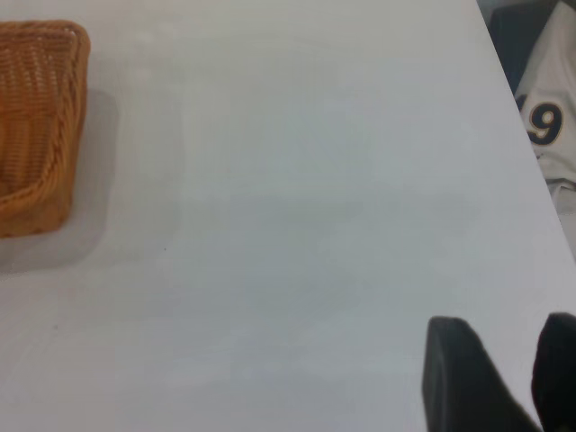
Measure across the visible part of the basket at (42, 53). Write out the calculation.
Actual span ≈ 18.9 cm
Edges: (44, 22), (44, 231)
Apparent span = 231 - 22 = 209 px
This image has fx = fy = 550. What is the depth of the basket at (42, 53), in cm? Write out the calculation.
Depth = focal length × actual span / apparent span = 550 × 18.9 / 209 = 49.7 cm
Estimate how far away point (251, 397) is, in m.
0.412
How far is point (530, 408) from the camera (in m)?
0.416
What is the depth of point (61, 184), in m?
0.405
